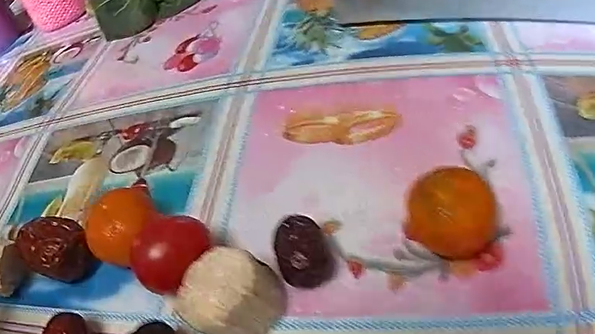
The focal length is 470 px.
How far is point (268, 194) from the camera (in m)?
0.198
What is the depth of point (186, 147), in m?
0.233
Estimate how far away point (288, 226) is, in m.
0.168
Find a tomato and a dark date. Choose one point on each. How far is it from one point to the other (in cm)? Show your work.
Tomato: pixel (169, 246), depth ≈ 16.3 cm
Dark date: pixel (54, 250), depth ≈ 18.5 cm
Offset in the image plane ≈ 5.6 cm
Depth offset = 18.5 - 16.3 = 2.2 cm
Total distance = sqrt(offset in the image plane^2 + depth offset^2) = sqrt(5.6^2 + 2.2^2) = 6.0 cm
